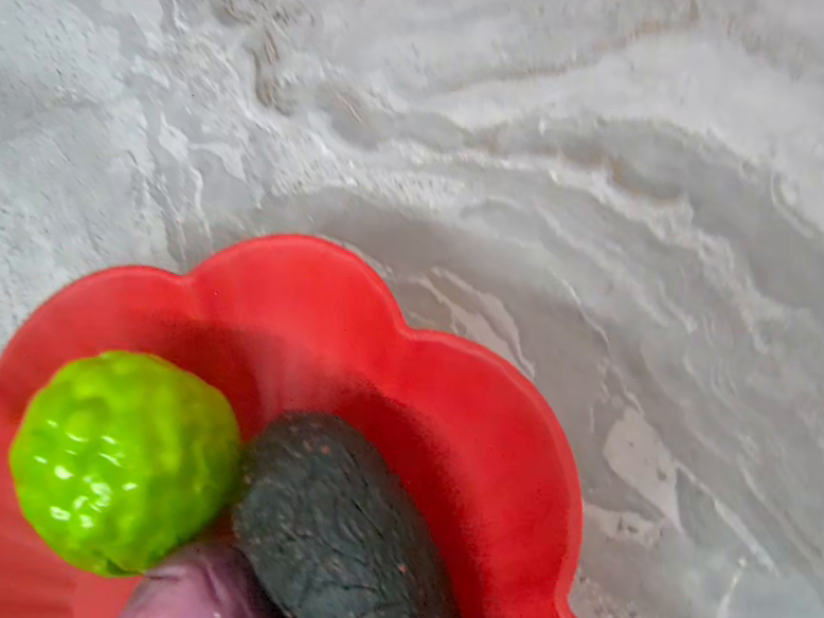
<question>Would the bumpy lime-green ball be on the right or left hand side of a person facing the camera head-on?</question>
<answer>right</answer>
<question>If we cropped this photo down to only its left half, would the bumpy lime-green ball still be in it?</question>
<answer>yes</answer>
